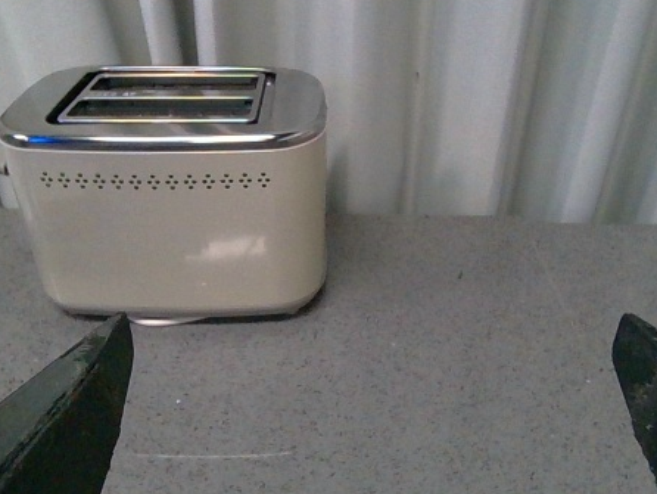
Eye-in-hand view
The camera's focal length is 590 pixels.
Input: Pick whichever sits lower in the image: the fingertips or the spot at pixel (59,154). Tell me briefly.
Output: In the image, the fingertips appear lower than the spot at pixel (59,154).
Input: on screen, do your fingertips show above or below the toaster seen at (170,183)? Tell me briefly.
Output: In the photo, the fingertips are below the toaster seen at (170,183).
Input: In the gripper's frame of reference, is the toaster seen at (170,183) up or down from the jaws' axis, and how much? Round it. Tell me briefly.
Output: Move 13 centimetres down.
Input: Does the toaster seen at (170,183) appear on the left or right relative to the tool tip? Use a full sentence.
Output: To grasp the toaster seen at (170,183), the jaws have to slide left.
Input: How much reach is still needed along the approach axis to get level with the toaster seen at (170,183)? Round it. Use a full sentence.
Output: Only counting the approach direction, the toaster seen at (170,183) is forward of the fingertip plane by 30 centimetres.
